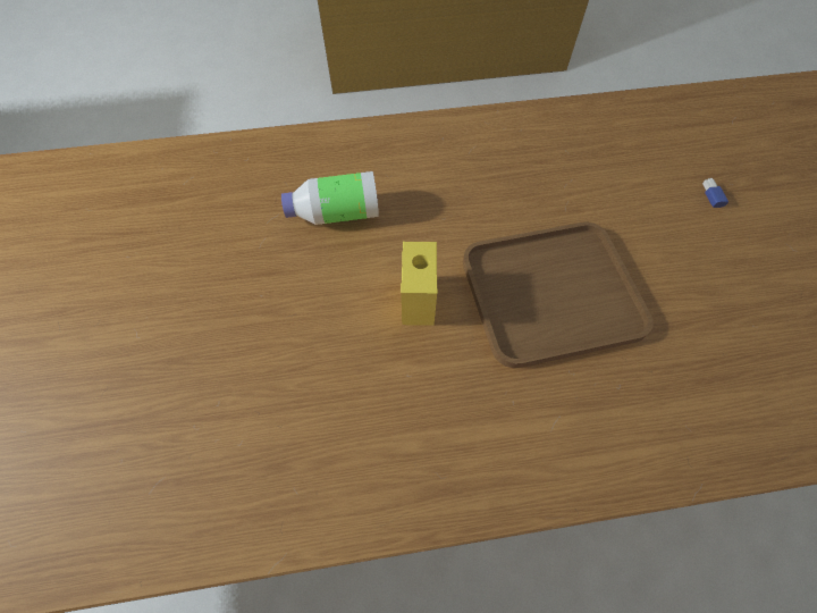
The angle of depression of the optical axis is 61 degrees.
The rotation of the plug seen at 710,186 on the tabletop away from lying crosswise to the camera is 84 degrees.
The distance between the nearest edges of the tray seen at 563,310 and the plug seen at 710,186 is 16.1 cm.
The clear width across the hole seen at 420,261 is 1.8 cm.
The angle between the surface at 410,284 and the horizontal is 0 degrees.
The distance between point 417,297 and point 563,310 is 18.1 cm.
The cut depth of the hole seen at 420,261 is 1.8 cm.
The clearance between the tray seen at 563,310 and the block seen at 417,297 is 3.9 cm.
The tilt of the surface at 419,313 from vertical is 0 degrees.
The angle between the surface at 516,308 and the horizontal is 0 degrees.
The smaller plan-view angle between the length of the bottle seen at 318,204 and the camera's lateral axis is 9 degrees.
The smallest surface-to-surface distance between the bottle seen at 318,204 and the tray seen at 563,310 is 11.8 cm.
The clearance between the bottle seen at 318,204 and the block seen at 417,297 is 8.5 cm.
